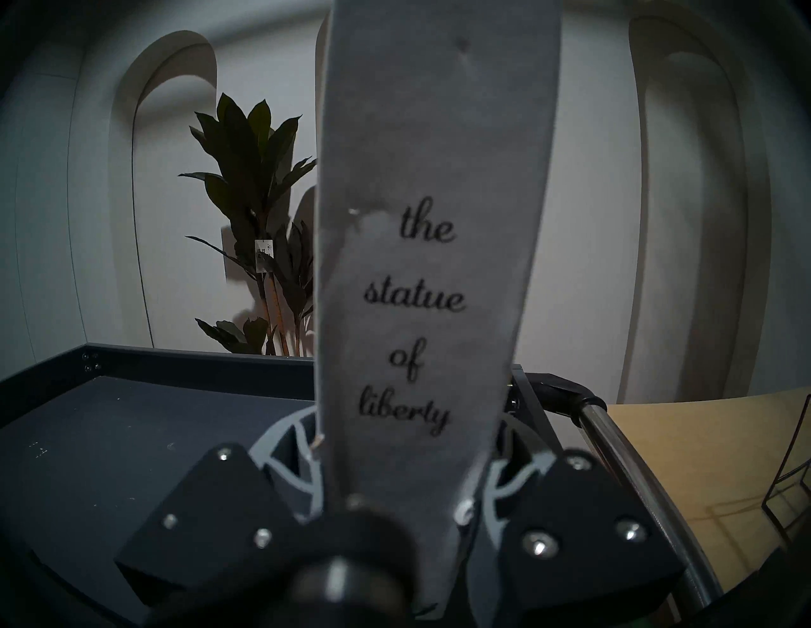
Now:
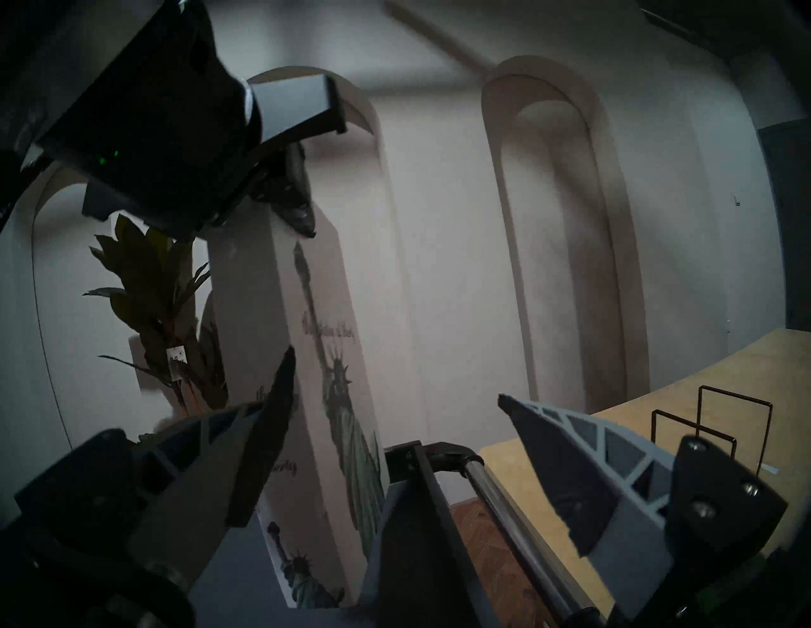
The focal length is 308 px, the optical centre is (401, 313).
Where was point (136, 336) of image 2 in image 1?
[228, 225]
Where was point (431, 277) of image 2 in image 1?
[544, 213]
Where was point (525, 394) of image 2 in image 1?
[617, 370]
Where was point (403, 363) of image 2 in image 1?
hidden
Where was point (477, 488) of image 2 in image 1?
[600, 438]
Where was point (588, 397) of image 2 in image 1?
[681, 390]
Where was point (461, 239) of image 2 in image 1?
[587, 175]
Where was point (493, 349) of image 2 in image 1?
[595, 311]
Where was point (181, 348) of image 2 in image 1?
[270, 243]
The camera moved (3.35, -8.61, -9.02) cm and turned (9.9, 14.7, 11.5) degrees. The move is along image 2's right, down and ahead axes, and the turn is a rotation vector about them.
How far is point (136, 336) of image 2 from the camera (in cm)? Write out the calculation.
Match in image 1: (228, 225)
Lens distortion: too large to triangulate
Depth by eye ≈ 121.3 cm
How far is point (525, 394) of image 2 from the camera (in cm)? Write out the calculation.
Match in image 1: (617, 370)
Lens distortion: too large to triangulate
Depth by eye ≈ 148.1 cm
